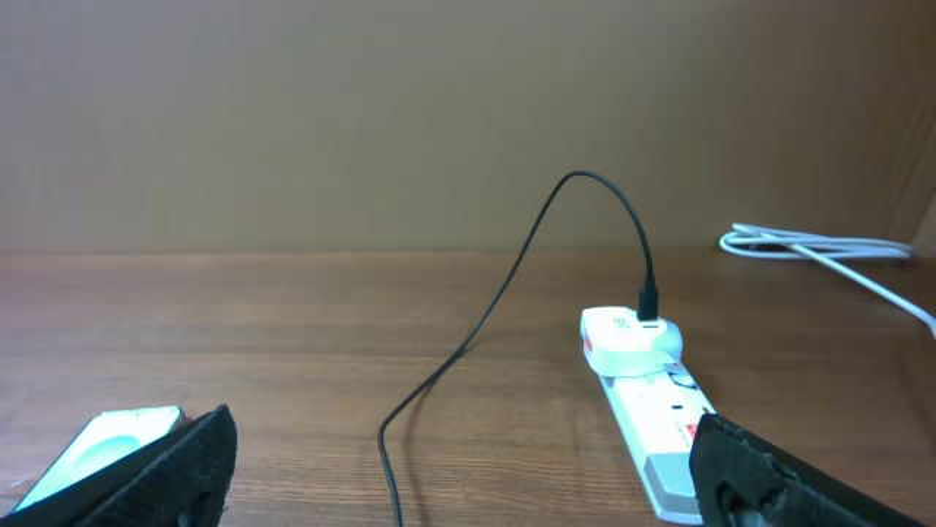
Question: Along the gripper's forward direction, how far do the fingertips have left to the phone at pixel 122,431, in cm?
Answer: 19

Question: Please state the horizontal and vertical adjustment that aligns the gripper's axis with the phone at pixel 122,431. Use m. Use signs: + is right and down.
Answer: [-0.25, 0.18]

